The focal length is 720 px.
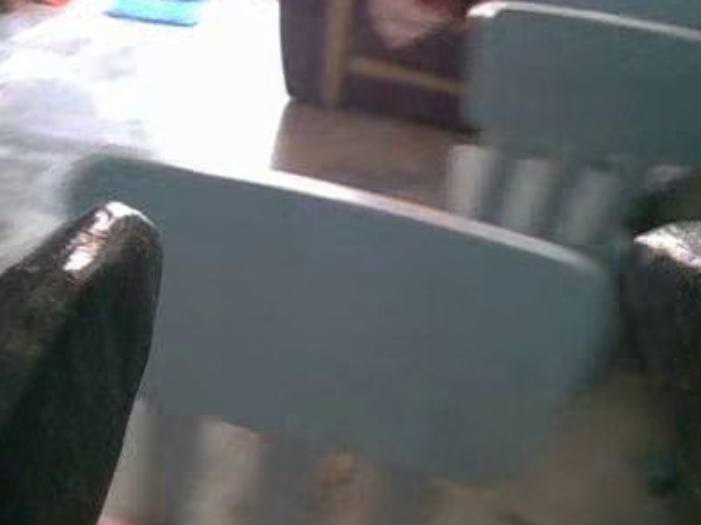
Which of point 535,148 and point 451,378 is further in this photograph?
point 535,148

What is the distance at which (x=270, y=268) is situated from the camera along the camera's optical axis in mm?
467

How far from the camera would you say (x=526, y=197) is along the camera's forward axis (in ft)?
3.512

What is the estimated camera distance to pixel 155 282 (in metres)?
0.103

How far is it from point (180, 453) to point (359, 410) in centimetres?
14.9

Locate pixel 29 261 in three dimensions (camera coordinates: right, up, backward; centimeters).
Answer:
(-3.5, 0.0, -7.8)

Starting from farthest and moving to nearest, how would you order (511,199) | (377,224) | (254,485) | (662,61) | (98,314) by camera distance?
1. (511,199)
2. (662,61)
3. (254,485)
4. (377,224)
5. (98,314)

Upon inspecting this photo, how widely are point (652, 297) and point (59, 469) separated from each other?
75 mm

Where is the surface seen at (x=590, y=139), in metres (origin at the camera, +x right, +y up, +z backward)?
(0.327, 0.170, -0.976)

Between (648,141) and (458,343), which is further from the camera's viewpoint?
(648,141)

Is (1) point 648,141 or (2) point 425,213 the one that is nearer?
(2) point 425,213

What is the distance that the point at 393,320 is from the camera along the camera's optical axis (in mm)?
468

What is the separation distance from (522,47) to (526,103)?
0.082m

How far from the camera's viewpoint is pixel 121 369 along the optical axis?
88 millimetres

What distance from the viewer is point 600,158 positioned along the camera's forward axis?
1.019 metres

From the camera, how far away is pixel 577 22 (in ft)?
2.875

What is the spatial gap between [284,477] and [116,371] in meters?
0.476

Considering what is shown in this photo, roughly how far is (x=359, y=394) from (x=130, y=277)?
0.415 meters

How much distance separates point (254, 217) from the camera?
0.457m

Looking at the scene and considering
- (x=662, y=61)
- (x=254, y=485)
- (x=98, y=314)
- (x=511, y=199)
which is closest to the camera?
(x=98, y=314)

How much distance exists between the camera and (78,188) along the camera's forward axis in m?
0.464

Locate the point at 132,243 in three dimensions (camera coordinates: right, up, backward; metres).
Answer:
(-0.027, 0.003, -0.090)

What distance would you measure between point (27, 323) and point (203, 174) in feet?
1.297
